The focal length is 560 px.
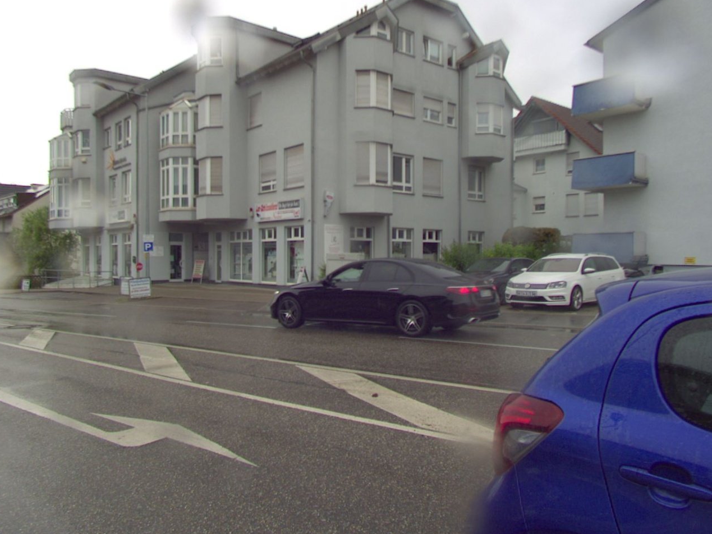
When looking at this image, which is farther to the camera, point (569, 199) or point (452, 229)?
point (569, 199)

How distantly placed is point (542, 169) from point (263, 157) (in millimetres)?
23700

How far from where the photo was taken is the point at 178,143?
1047 inches

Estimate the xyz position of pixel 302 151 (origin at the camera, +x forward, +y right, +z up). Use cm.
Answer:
(2261, -218, 456)

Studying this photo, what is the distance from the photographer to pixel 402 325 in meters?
10.4

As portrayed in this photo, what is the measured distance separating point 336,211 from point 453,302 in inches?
526

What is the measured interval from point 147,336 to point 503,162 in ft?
76.9

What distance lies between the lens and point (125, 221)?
28520 mm

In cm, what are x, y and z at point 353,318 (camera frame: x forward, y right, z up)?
(1116, -6, -99)

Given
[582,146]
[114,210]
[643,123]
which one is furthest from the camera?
[582,146]

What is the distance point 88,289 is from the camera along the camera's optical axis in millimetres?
30047

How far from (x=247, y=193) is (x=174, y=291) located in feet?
18.2

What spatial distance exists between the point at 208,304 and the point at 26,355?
1006 cm

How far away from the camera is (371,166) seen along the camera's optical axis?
2229 centimetres

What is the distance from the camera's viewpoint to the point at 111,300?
2297 centimetres

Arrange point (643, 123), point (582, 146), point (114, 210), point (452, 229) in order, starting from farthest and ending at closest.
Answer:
1. point (582, 146)
2. point (114, 210)
3. point (452, 229)
4. point (643, 123)

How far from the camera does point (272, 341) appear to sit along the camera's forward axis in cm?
1005

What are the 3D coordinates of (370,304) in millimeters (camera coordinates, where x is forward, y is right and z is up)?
(10888, 253, -702)

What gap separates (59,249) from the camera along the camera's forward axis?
39029 mm

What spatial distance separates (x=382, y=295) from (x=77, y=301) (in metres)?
17.4

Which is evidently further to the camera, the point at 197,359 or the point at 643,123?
the point at 197,359

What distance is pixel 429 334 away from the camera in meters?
10.8

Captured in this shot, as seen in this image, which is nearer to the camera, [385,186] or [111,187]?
[385,186]
